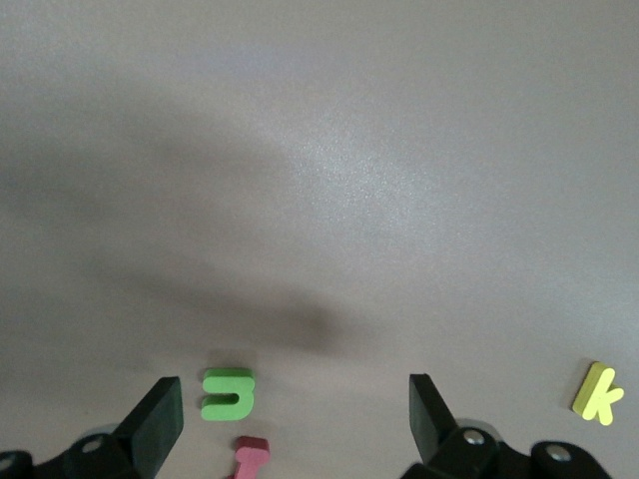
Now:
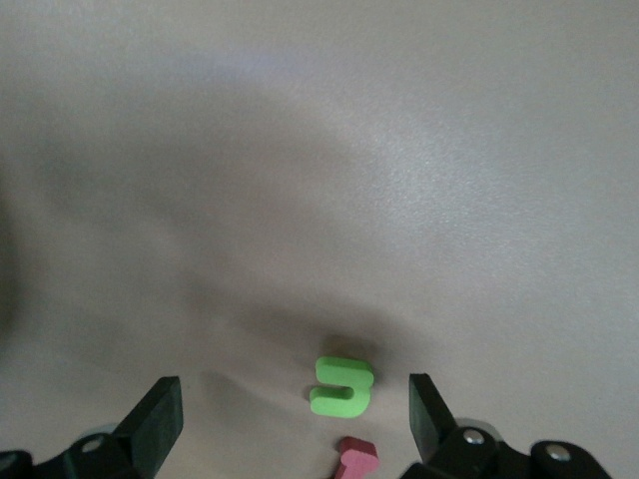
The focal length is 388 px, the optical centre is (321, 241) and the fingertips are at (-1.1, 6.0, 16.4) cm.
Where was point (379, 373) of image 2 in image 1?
[266, 376]
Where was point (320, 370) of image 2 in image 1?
[207, 382]
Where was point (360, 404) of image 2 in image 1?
[246, 407]
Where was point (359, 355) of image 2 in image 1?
[244, 363]
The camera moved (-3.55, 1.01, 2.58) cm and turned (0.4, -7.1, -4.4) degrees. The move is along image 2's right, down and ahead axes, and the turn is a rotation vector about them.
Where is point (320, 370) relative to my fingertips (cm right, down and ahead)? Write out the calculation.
Same point in image 1: (207, 382)
Lens distortion: small
Without the rotation = (207, 382) rotated by (-0.4, 7.1, 4.4) degrees = (247, 374)
Shift in x = 247 − 320 = -73 px
Pixels from centre = 247 − 321 = -74 px
Depth = (focal length × move right − pixels from centre × move ahead) / shift = (388 × (-3.55) − (-74) × 2.58) / (-73) = (-1377.4 − (-190.92)) / (-73) = -1186.48 / (-73) = 16.3 cm
Right of the camera = (x − centre x) × depth / focal length = (320 − 321) × 16.3 / 388 = 0.0 cm
Down from the camera = (y − centre y) × depth / focal length = (370 − 241) × 16.3 / 388 = 5.4 cm
Offset = (right, down, depth) − fingertips = (0.0, 5.4, 16.3) − (-1.1, 6.0, 16.4) = (1.1, -0.6, -0.1) cm
Between the fingers? yes
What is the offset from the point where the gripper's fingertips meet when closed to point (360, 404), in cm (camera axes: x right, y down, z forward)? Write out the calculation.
Same point in image 1: (246, 407)
Lens distortion: small
Without the rotation = (246, 407) rotated by (-0.4, 7.1, 4.4) degrees = (282, 403)
Shift in x = 282 − 360 = -78 px
Pixels from centre = 282 − 321 = -39 px
Depth = (focal length × move right − pixels from centre × move ahead) / shift = (388 × (-3.55) − (-39) × 2.58) / (-78) = (-1377.4 − (-100.62)) / (-78) = -1276.78 / (-78) = 16.4 cm
Right of the camera = (x − centre x) × depth / focal length = (360 − 321) × 16.4 / 388 = 1.6 cm
Down from the camera = (y − centre y) × depth / focal length = (404 − 241) × 16.4 / 388 = 6.9 cm
Offset = (right, down, depth) − fingertips = (1.6, 6.9, 16.4) − (-1.1, 6.0, 16.4) = (2.7, 0.9, 0.0) cm
Between the fingers? maybe
